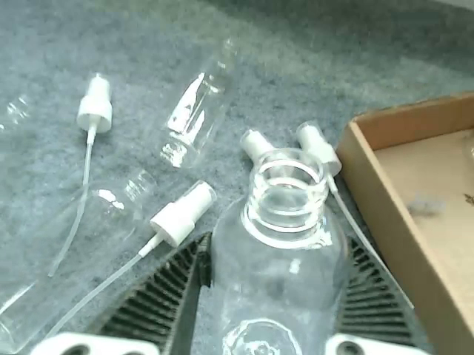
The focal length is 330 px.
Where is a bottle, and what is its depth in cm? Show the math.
Location: (280, 249)
Edge pixels: (211, 251), (348, 251)
Size in the image = 348 − 211 = 137 px
Actual size ≈ 4.6 cm
Distance = focal length × actual size / size in the image = 330 × 4.6 / 137 = 11.1 cm
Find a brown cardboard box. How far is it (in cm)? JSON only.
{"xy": [404, 153], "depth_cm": 25.0}
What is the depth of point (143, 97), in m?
0.267
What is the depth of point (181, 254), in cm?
11.2
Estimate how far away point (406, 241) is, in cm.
18.0
